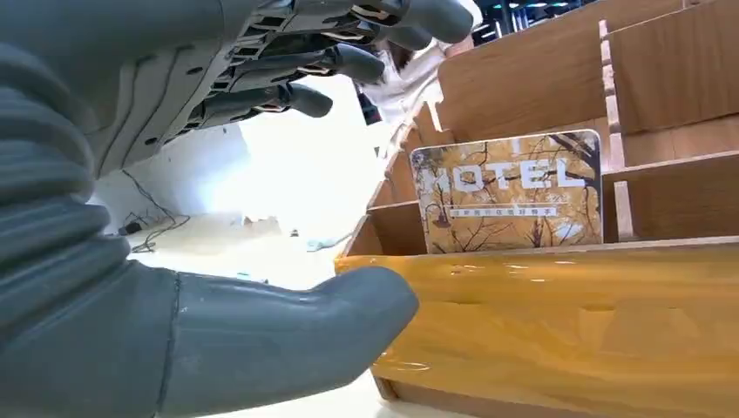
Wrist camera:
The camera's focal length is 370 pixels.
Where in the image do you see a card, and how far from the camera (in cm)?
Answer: (510, 192), 11.0 cm
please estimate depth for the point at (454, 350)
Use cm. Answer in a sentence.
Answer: Measured from the camera, the point at (454, 350) is 13.5 cm away.
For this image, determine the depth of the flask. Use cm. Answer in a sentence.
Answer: There isn't a flask in this view.
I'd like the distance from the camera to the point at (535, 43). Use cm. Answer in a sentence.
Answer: Relative to the camera, the point at (535, 43) sits at a depth of 23.9 cm.
